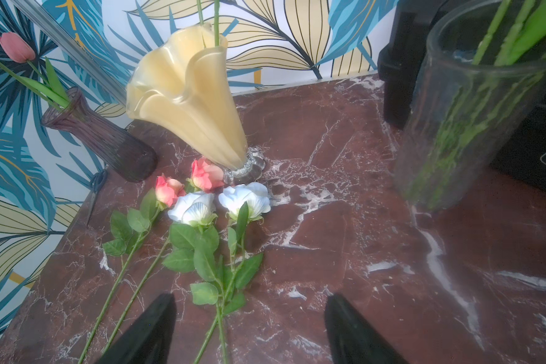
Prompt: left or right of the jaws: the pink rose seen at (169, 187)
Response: Left.

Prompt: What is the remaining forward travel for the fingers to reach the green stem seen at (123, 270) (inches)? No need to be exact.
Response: 10in.

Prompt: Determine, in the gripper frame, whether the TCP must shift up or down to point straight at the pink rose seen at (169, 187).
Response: Down.

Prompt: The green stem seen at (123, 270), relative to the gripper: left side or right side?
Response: Left.

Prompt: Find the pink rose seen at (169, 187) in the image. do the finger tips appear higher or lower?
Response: Lower.

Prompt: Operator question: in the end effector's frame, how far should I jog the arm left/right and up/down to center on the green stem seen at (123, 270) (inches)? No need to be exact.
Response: Left by 10in, down by 10in.

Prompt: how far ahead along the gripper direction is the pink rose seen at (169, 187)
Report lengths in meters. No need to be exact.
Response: 0.32m.

